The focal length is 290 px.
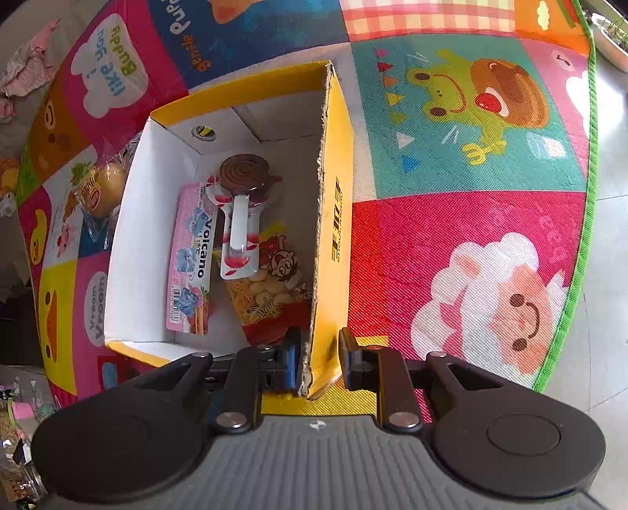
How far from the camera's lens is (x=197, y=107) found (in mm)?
185

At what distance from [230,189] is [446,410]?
0.20 meters

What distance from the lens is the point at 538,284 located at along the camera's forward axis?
0.553 ft

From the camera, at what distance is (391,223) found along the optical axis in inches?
8.14

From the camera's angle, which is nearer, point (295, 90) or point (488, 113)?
point (295, 90)

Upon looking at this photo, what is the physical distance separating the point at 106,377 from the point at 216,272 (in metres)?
0.21

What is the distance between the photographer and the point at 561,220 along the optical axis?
0.17 metres

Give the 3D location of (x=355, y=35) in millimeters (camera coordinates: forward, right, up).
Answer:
(243, 42, 251)

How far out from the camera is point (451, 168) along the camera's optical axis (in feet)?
0.66

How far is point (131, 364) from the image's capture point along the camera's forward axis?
24.9 centimetres

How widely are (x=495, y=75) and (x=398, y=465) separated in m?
0.32

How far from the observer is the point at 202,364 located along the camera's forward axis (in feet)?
0.27

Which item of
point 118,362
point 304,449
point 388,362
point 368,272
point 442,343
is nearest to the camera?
point 304,449

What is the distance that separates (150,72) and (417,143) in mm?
327

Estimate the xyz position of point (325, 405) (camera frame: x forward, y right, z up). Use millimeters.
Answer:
(192, 6, -101)

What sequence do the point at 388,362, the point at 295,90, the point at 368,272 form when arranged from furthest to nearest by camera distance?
the point at 368,272
the point at 295,90
the point at 388,362

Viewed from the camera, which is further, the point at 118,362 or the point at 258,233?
the point at 118,362

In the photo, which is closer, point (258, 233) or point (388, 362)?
point (388, 362)

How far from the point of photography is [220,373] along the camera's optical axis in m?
0.08

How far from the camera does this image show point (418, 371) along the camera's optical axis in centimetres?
8.4

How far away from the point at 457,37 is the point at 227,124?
0.27 m

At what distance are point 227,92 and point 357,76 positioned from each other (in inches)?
5.38

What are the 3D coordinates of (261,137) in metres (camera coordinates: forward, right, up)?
(0.229, -0.048, 0.108)
